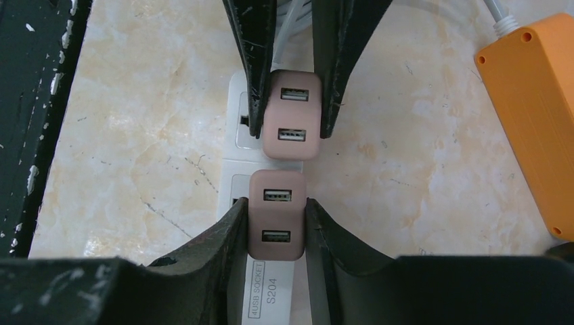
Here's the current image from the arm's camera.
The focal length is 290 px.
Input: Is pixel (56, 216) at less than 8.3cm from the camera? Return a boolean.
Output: false
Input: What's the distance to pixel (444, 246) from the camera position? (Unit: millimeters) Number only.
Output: 219
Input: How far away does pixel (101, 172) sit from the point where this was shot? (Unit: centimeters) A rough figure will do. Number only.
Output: 19
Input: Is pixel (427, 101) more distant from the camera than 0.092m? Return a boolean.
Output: true
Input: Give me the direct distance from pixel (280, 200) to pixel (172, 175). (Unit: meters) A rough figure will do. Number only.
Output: 0.10
